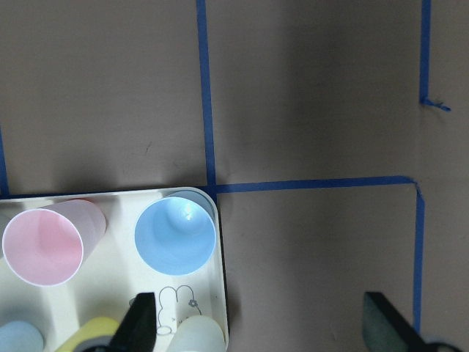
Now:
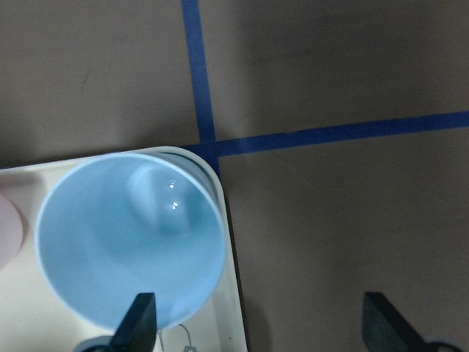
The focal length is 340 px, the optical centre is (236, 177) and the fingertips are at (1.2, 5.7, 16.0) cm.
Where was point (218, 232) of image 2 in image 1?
[213, 235]
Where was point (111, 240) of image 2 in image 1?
[158, 234]
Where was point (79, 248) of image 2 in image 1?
[146, 237]
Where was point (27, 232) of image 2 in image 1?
[107, 227]
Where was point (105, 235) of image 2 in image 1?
[156, 232]
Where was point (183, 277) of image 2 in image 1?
[193, 255]
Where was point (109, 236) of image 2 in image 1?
[157, 232]
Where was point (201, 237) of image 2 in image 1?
[203, 236]
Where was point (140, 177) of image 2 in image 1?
[173, 203]
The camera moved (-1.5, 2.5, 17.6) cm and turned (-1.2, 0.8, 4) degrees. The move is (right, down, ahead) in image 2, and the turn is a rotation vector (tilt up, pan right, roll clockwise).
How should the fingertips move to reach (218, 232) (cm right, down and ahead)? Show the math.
Same point in image 1: (213, 235)
Lens distortion: small
With the camera's turn undone = (213, 235) rotated by (1.2, -0.8, -4) degrees = (212, 229)
Disparity in x = 212 - 218 = -6 px, too small to triangulate
Depth: about 19.1 cm
Right of the camera = (x - centre x) * depth / focal length = (218 - 236) * 19.1 / 340 = -1.0 cm
Down from the camera = (y - centre y) * depth / focal length = (232 - 177) * 19.1 / 340 = 3.1 cm
From the fingertips = (right, down, depth) - fingertips = (-1.0, 3.1, 19.1) - (1.2, 5.7, 16.0) = (-2.2, -2.6, 3.1) cm
If I closed now, would that point be between the fingertips? no
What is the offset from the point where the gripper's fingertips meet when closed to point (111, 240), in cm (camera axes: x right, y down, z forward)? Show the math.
Same point in image 1: (158, 234)
Lens distortion: small
With the camera's turn undone = (158, 234) rotated by (1.2, -0.8, -4) degrees = (157, 232)
Disparity in x = 157 - 111 = 46 px
Pixels from centre = 157 - 236 = -79 px
Depth = (focal length * move right - pixels from centre * move ahead) / disparity = (340 * (-1.5) - (-79) * 17.6) / 46 = (-510 - (-1390.4)) / 46 = 880.4 / 46 = 19.1 cm
Right of the camera = (x - centre x) * depth / focal length = (111 - 236) * 19.1 / 340 = -7.0 cm
Down from the camera = (y - centre y) * depth / focal length = (240 - 177) * 19.1 / 340 = 3.5 cm
From the fingertips = (right, down, depth) - fingertips = (-7.0, 3.5, 19.1) - (1.2, 5.7, 16.0) = (-8.2, -2.2, 3.1) cm
If I closed now, would that point be between the fingertips? no
